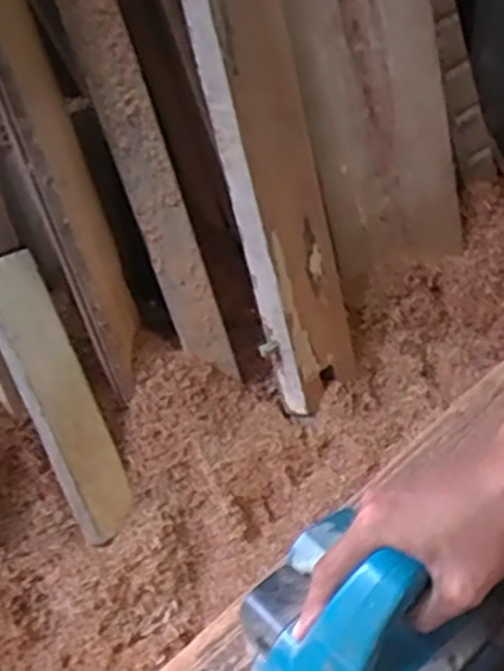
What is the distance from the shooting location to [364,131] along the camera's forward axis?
1290 mm

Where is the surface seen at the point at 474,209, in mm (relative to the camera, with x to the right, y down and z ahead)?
(407, -226, 1464)

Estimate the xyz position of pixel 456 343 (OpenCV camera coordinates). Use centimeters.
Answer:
(35.7, 1.7, 137.0)

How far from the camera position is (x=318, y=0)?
3.924 ft

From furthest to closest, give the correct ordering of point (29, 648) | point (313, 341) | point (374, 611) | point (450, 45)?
1. point (450, 45)
2. point (313, 341)
3. point (29, 648)
4. point (374, 611)

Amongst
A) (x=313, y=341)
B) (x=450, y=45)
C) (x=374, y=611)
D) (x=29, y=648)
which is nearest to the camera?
(x=374, y=611)

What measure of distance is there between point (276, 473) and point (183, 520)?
0.16 m

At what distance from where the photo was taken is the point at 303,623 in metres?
0.46

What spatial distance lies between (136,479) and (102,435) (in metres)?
0.09

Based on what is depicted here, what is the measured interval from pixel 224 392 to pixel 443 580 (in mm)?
841

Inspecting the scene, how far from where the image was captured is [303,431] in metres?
1.23

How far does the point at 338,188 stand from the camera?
1272 mm

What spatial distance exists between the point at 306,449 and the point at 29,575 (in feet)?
1.49

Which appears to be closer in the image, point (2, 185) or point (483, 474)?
point (483, 474)

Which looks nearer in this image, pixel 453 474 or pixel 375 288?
pixel 453 474

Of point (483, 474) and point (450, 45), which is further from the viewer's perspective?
point (450, 45)

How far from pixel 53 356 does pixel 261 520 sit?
1.312 ft

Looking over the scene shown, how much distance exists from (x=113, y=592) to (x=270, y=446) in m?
0.32

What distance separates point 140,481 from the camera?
3.914ft

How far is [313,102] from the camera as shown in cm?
121.4

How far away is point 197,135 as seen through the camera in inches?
49.01

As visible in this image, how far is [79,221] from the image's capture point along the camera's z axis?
3.723ft

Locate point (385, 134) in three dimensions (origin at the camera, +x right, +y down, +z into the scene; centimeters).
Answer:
(21.7, -32.0, 131.8)
